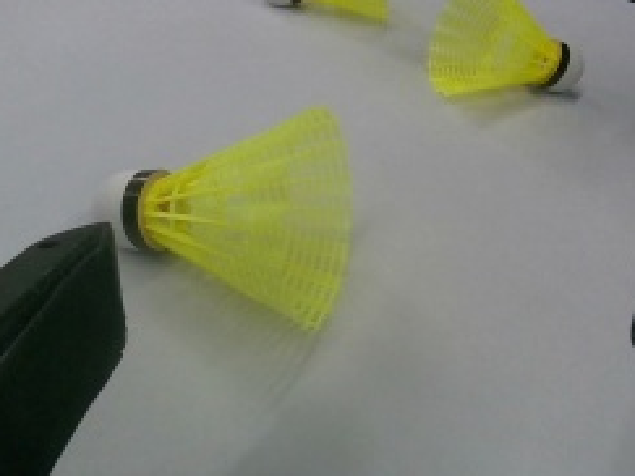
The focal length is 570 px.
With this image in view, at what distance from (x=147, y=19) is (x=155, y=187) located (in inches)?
7.85

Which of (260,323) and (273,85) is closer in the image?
(260,323)

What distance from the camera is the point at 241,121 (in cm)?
26.4

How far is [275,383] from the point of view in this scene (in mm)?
164

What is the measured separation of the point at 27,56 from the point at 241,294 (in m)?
0.195

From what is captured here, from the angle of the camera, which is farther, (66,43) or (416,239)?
(66,43)

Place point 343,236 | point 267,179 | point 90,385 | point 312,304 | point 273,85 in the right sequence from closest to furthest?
point 90,385, point 267,179, point 312,304, point 343,236, point 273,85

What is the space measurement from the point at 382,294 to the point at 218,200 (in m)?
0.068

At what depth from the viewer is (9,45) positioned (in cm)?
29.2

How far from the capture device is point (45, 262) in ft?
0.253

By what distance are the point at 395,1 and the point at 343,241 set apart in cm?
26.7

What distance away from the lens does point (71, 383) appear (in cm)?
7.8

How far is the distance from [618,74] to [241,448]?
12.87 inches

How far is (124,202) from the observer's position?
0.577ft

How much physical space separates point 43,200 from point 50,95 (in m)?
0.078

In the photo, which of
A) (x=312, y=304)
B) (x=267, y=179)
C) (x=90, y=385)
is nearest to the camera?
(x=90, y=385)

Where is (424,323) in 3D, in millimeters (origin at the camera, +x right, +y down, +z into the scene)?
(35, 27, 185)

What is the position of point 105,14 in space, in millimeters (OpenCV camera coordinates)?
(-127, -134, 333)

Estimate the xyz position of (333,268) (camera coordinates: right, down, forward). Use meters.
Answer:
(0.005, 0.010, 0.192)

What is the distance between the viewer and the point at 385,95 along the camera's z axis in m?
0.297

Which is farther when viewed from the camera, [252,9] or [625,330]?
[252,9]

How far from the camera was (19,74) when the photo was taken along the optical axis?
27.3 cm

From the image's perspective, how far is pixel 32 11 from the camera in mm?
326
